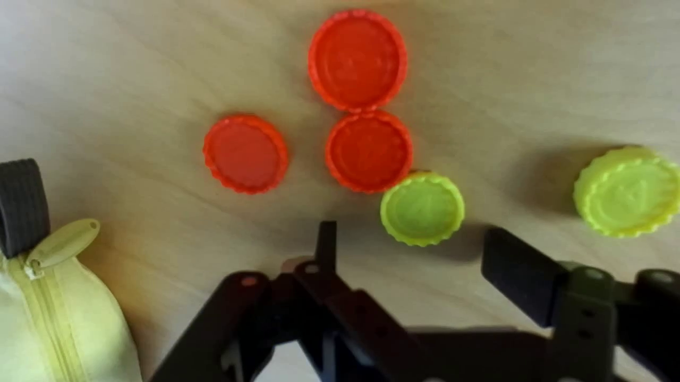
**Question:** Which of the pale yellow zipped pouch at 63,324 or the yellow chip at 423,208 would come nearer the other if slid leftward in the camera's view?
**Answer:** the yellow chip

**Question:** If the two vertical halves of the frame changed places, would the pale yellow zipped pouch at 63,324 be found to the right of the centre line?
**Answer:** yes

